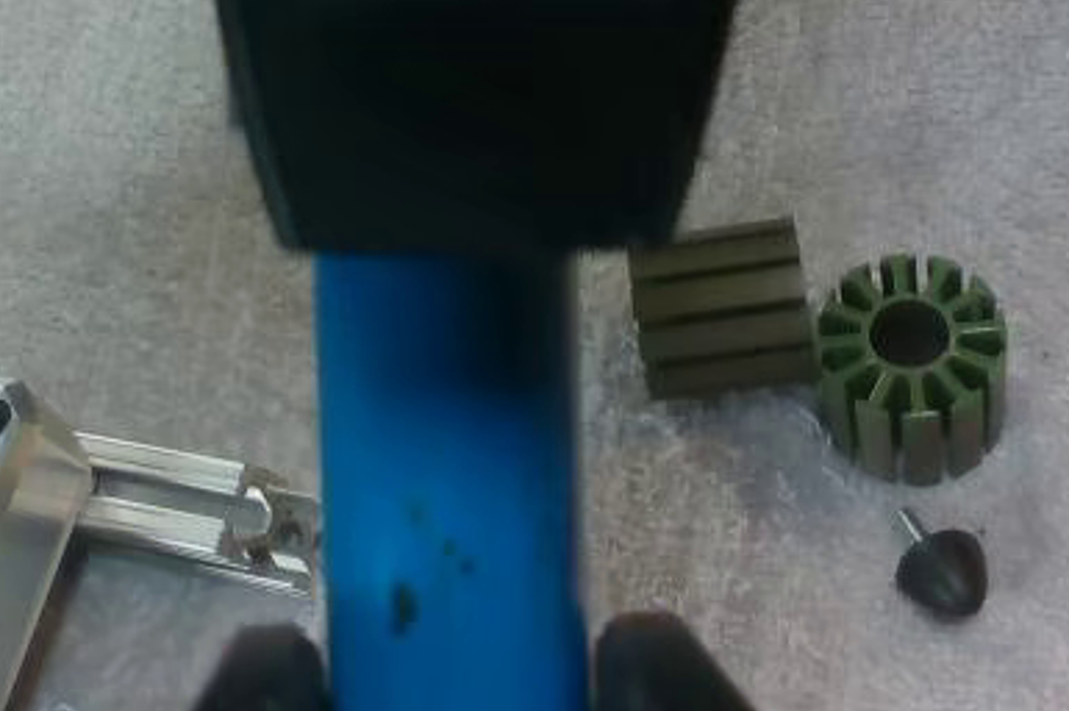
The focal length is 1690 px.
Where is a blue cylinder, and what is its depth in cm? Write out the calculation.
Pixel: (445, 354)
Edges: (329, 566), (579, 555)
Apparent size = √((579 - 329)² + (566 - 555)²) = 250 px
Actual size ≈ 1.4 cm
Depth = focal length × actual size / apparent size = 1690 × 1.4 / 250 = 9.5 cm
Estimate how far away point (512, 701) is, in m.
0.094
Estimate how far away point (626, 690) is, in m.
0.089
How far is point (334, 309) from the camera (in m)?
0.096
